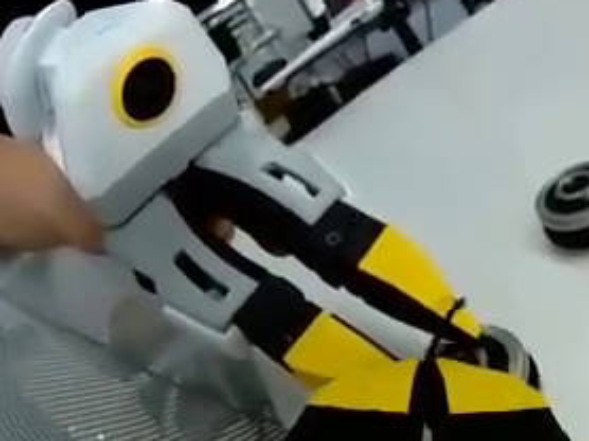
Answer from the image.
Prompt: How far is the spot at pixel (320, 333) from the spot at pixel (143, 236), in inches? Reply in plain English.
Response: The distance of the spot at pixel (320, 333) from the spot at pixel (143, 236) is about 3.0 inches.

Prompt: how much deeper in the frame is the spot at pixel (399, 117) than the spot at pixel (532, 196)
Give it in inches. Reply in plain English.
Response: The offset in depth of the spot at pixel (399, 117) relative to the spot at pixel (532, 196) is 10.7 inches.

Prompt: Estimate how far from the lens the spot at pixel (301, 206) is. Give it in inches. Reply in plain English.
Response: Along the camera's viewing axis, the spot at pixel (301, 206) is 6.5 inches out.

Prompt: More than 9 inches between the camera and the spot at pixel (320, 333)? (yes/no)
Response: no

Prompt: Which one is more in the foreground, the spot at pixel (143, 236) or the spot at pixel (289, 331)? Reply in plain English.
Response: The nearer to the camera, of the spot at pixel (143, 236) and the spot at pixel (289, 331), is the spot at pixel (289, 331).

